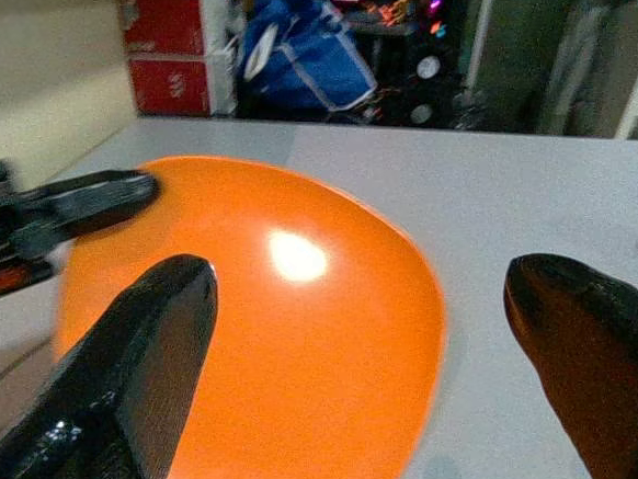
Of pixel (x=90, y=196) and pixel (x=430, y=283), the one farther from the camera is pixel (x=430, y=283).
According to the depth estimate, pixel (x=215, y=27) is 83.9 centimeters from the camera.
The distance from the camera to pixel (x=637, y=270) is 41.2 centimeters.
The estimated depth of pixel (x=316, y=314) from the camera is 28.7 centimeters.
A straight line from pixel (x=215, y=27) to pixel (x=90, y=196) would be 72.1 centimeters long.
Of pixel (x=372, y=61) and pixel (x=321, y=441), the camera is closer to pixel (x=321, y=441).
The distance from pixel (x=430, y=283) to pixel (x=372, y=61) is 89.0 centimeters.
